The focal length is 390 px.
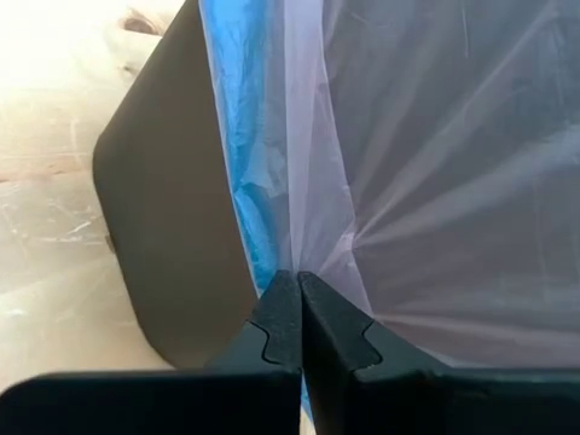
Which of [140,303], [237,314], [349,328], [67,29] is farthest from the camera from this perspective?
[67,29]

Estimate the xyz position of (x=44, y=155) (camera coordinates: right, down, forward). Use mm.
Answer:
(-116, -29, 177)

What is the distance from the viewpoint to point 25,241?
0.517 feet

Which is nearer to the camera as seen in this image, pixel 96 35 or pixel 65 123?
pixel 65 123

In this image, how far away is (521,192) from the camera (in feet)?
0.407

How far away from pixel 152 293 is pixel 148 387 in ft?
0.506

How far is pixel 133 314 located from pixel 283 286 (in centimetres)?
12.6

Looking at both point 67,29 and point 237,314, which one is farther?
point 67,29

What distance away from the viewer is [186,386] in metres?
0.033

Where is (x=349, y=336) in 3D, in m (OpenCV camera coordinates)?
(0.010, 0.020, 0.068)

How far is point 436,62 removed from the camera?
12.5cm

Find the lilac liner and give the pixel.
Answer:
(454, 181)

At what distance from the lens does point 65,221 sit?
0.175 meters

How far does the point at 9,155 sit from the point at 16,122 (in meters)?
0.018

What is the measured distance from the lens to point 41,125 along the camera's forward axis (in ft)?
0.593

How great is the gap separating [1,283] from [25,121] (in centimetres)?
7.8

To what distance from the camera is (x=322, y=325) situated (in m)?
0.073

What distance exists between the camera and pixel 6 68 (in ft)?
0.577
